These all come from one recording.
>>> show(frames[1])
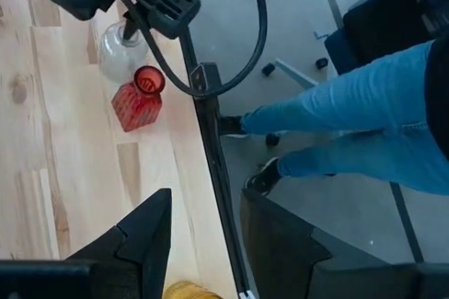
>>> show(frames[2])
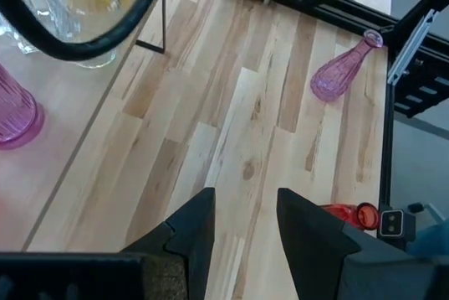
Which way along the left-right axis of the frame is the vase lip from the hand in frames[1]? Left.
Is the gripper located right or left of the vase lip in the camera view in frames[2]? Left.
